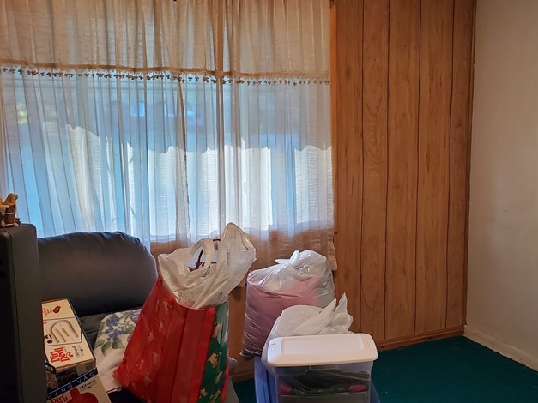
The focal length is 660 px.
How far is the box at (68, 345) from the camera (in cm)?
258.4
